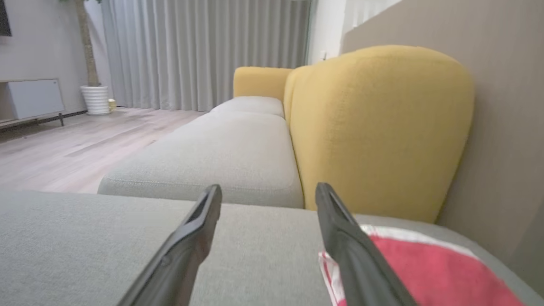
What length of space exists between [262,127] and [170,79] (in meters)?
3.095

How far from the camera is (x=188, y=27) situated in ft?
11.225

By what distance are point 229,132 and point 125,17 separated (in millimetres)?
3600

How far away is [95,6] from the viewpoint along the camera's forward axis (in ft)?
10.439

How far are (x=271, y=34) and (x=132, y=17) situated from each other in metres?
2.008

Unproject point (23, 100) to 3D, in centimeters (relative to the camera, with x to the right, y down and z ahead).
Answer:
(-217.6, -46.9, 193.8)

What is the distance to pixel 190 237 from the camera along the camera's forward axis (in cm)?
7.6

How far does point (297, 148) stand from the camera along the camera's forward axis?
36.18 inches

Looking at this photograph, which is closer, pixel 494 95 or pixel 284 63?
pixel 494 95

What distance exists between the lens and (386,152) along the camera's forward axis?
0.486m

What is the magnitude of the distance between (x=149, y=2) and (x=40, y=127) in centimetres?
220.5

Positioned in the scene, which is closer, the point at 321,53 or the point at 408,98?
the point at 408,98

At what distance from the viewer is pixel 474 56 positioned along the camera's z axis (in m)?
0.528

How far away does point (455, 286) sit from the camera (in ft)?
0.610

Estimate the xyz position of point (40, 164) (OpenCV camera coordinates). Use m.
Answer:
(-1.509, 0.072, 1.430)

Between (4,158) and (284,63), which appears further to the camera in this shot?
(284,63)

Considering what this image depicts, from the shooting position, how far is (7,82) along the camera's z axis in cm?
181.0
